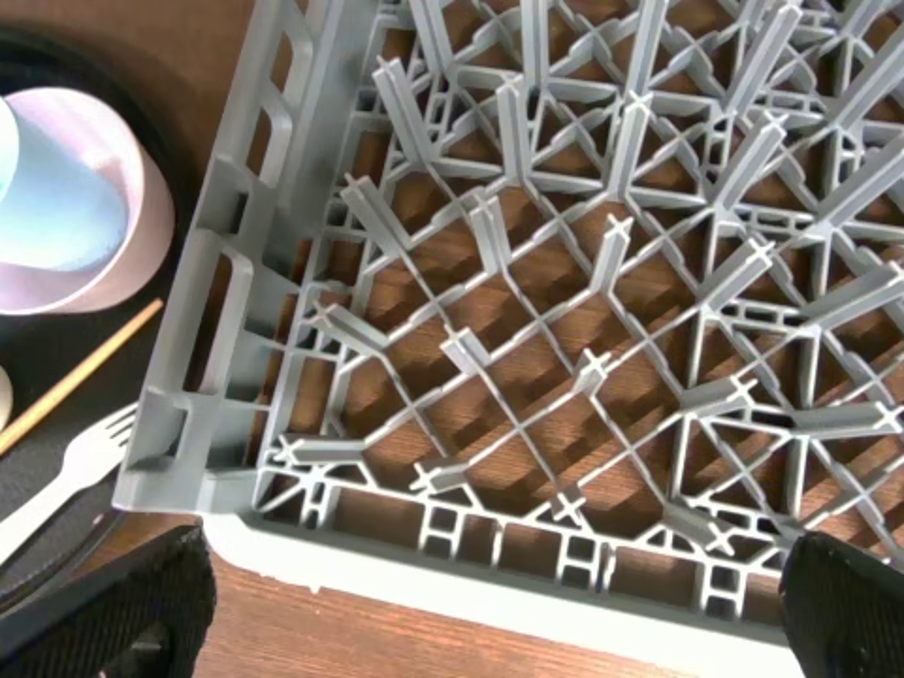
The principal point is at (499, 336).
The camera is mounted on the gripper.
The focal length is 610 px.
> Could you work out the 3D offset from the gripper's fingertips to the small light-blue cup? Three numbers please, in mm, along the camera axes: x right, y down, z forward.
[-227, -97, 185]
